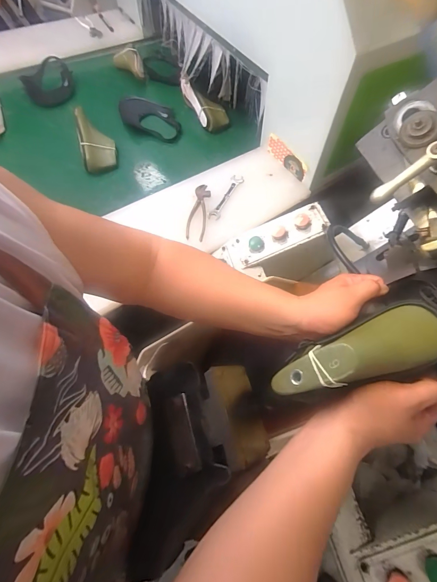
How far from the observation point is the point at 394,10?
1.442ft

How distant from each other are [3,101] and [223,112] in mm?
759

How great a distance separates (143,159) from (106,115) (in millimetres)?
248

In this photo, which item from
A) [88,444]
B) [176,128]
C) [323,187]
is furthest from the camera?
[176,128]

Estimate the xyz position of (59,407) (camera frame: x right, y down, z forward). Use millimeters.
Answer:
(-114, 80, 257)

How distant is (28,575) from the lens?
21.9cm

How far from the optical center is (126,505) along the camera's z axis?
0.351 metres

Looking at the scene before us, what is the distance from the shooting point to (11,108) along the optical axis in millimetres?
1041

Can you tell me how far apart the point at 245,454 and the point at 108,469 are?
0.146 meters

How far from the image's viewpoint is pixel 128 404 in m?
0.353

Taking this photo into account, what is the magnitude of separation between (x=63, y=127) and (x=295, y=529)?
3.909 feet

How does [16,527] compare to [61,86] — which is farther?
[61,86]

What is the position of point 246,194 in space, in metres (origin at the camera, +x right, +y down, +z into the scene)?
(0.088, -0.294, 0.830)

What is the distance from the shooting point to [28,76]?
1.102 meters

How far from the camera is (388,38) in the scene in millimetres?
489

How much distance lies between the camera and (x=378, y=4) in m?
0.442

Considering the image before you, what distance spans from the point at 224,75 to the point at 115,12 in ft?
2.678

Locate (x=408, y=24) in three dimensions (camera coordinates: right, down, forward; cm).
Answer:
(35.6, -50.3, 45.3)

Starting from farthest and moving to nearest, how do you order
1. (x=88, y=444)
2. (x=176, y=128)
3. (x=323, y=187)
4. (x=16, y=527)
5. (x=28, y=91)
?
1. (x=28, y=91)
2. (x=176, y=128)
3. (x=323, y=187)
4. (x=88, y=444)
5. (x=16, y=527)

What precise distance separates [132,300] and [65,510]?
210mm

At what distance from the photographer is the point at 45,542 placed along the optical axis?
0.759 feet

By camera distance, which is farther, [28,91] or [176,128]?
[28,91]

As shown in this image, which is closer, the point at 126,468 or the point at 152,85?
the point at 126,468
